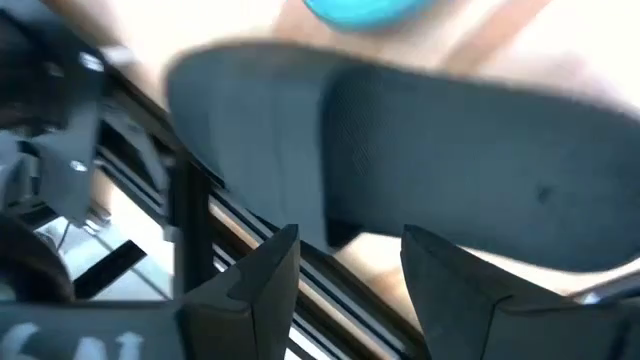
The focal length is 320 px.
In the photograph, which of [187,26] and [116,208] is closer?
[187,26]

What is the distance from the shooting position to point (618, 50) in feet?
0.404

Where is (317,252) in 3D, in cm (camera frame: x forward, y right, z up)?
(23.8, -0.3, -5.1)

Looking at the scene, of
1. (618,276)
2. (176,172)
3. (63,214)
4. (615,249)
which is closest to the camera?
(615,249)

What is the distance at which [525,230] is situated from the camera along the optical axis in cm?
14.0

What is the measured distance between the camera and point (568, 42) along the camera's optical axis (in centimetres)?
12.8

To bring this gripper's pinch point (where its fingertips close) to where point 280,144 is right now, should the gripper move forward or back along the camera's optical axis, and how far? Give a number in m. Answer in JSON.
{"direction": "forward", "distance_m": 0.025}

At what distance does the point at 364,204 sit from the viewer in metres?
0.166

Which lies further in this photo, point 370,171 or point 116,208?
point 116,208

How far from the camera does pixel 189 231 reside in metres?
0.188

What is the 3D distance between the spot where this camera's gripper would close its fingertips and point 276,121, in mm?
56

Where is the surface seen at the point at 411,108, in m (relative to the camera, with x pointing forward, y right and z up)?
(0.135, 0.037, 0.031)

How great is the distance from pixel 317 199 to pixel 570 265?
112 mm

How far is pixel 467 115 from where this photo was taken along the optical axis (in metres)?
0.129

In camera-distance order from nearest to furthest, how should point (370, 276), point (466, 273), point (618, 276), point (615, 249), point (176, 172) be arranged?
1. point (466, 273)
2. point (615, 249)
3. point (618, 276)
4. point (176, 172)
5. point (370, 276)

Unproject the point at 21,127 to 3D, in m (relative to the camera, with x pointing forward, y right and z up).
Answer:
(0.234, -0.220, 0.041)

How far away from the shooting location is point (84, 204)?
0.956 ft

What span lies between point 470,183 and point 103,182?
31.0 cm

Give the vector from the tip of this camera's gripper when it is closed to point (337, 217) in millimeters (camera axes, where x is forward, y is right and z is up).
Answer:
(63, -2, 1)

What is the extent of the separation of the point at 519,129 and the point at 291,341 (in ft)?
0.850

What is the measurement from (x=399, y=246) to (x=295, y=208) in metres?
0.093

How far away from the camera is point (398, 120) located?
0.139m

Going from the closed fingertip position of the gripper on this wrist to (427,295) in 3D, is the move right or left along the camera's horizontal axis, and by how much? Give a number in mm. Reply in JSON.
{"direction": "right", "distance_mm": 18}

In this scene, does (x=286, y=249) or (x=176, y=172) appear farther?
(x=176, y=172)

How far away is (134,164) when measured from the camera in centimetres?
25.5

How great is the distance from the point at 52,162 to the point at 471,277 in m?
0.341
